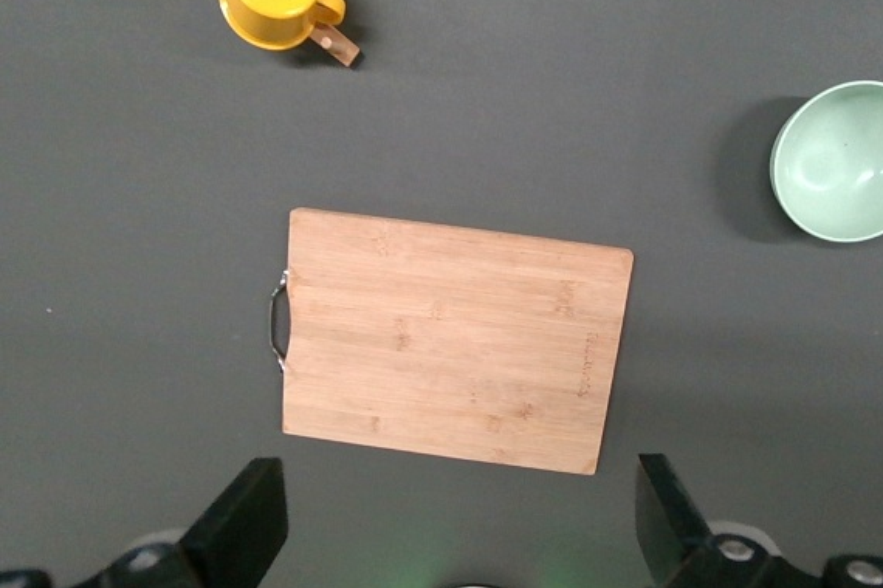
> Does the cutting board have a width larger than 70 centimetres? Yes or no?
no
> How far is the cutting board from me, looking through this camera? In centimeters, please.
roughly 59.5 centimetres
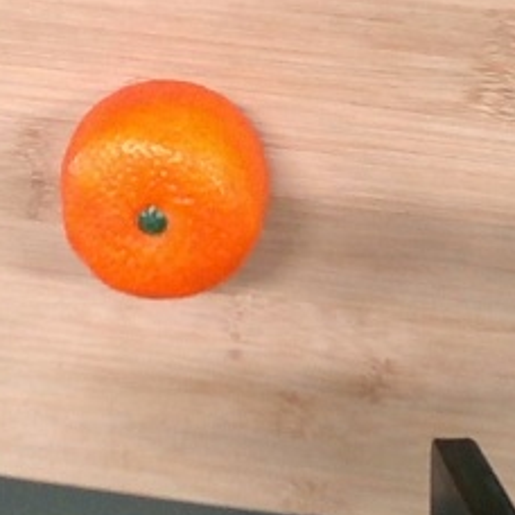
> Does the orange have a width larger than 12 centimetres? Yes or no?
no
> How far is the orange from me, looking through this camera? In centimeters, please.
roughly 25.8 centimetres
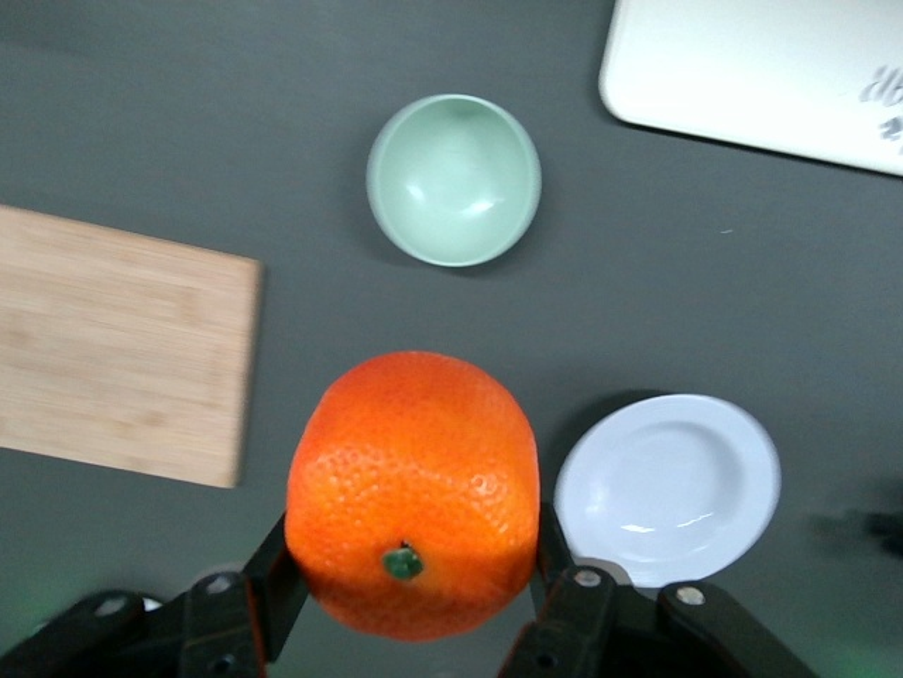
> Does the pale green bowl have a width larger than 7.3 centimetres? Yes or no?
yes
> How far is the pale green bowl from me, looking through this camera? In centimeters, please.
roughly 48.5 centimetres
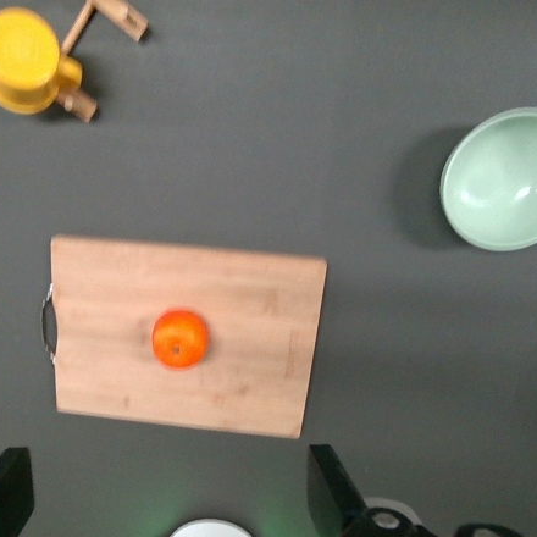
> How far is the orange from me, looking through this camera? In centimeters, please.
roughly 53.6 centimetres
